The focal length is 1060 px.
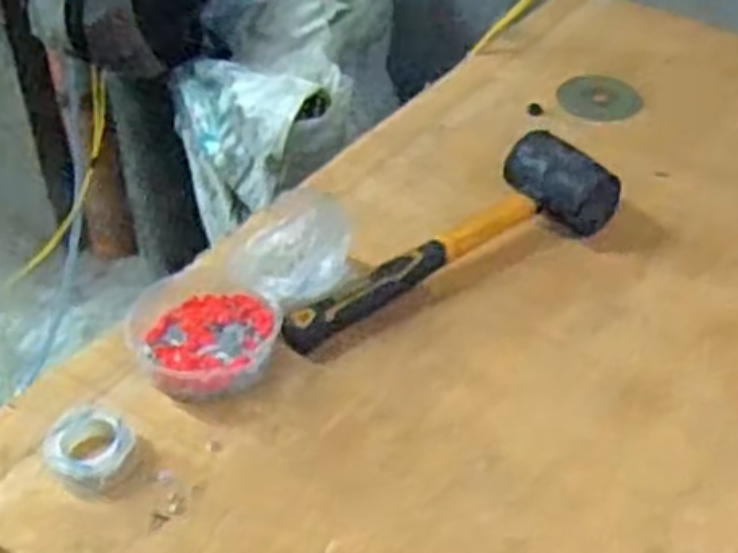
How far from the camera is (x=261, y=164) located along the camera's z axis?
123.8 centimetres

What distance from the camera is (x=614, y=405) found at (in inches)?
30.86

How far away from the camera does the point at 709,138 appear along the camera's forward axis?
105.8 centimetres

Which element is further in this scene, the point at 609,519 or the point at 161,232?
the point at 161,232

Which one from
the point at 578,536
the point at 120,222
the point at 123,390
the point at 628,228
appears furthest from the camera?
the point at 120,222

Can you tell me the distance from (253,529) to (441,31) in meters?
0.886

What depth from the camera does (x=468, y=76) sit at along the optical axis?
1.127m

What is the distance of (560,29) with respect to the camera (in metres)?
1.187

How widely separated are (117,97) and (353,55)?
43.0 centimetres

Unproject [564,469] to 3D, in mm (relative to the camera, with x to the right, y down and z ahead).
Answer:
(138, 136, 746)

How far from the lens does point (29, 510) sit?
713mm

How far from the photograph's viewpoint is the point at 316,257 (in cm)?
82.8

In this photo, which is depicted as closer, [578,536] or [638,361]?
[578,536]

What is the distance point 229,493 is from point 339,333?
6.29 inches

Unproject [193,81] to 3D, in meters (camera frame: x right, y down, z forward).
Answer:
(-0.224, -0.249, 1.370)

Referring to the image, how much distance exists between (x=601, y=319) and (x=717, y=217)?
17.5cm

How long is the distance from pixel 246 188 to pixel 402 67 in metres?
0.284

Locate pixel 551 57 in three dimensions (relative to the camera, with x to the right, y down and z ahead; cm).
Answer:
(19.8, -23.8, 115.1)

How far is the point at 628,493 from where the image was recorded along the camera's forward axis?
71.9 centimetres

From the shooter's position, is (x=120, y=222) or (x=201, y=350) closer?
(x=201, y=350)

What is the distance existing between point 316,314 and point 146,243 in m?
1.064

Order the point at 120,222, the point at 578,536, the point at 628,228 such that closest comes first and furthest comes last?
the point at 578,536 < the point at 628,228 < the point at 120,222

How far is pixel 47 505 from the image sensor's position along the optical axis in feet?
2.346
